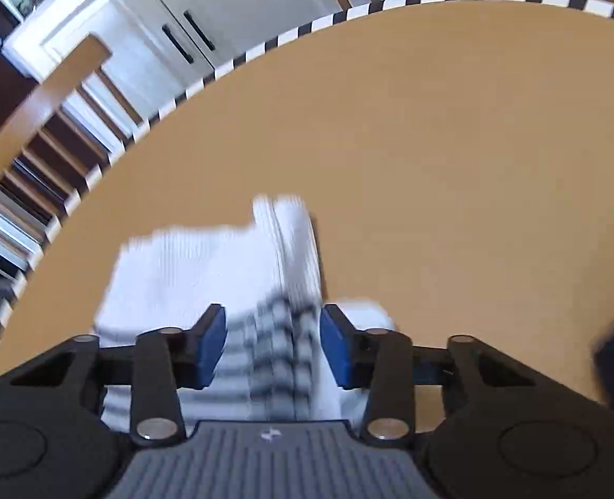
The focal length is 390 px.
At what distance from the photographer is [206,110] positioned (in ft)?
1.227

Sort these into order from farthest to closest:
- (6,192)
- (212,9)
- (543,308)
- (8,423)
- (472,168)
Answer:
1. (6,192)
2. (212,9)
3. (472,168)
4. (543,308)
5. (8,423)

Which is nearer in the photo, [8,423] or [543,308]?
[8,423]

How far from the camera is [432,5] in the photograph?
298 mm

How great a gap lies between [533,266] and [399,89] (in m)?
0.161

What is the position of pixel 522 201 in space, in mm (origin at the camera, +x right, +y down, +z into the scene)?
(113, -23, 181)

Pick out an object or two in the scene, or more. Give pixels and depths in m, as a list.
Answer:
- table (471, 132): 0.216 m

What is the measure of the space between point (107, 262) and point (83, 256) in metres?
0.047

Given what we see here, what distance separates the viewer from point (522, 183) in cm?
18.6

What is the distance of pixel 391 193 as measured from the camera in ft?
0.715

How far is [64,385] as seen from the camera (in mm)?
63

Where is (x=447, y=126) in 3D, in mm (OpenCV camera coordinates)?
(89, -75, 226)

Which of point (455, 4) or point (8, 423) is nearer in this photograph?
point (8, 423)

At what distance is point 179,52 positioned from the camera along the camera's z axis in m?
0.944

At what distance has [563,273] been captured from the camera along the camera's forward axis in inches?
6.12

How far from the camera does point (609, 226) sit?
0.500 feet

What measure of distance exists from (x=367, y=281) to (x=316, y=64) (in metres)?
0.224

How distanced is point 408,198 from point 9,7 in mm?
1386
